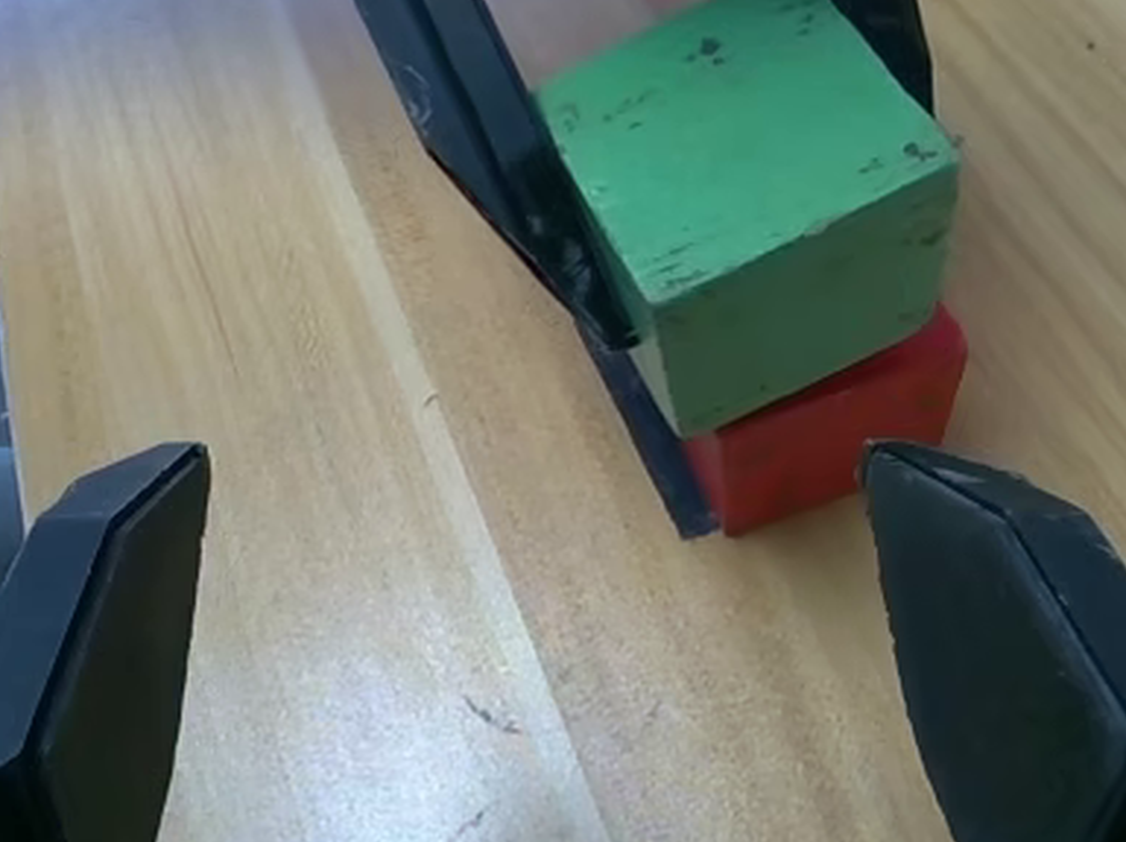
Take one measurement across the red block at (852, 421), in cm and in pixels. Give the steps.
Actual span ≈ 4.7 cm
Opposite edges: (708, 500), (967, 359)
Span in the image = sqrt((967 - 708)^2 + (500 - 359)^2) = 295 px
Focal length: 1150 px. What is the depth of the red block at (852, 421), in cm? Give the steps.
Depth = focal length * actual span / span in the image = 1150 * 4.7 / 295 = 18.3 cm
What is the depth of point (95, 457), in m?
0.252
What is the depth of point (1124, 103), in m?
0.236
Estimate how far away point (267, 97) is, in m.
0.299
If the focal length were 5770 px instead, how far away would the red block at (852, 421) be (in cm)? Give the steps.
Depth = focal length * actual span / span in the image = 5770 * 4.7 / 295 = 91.9 cm
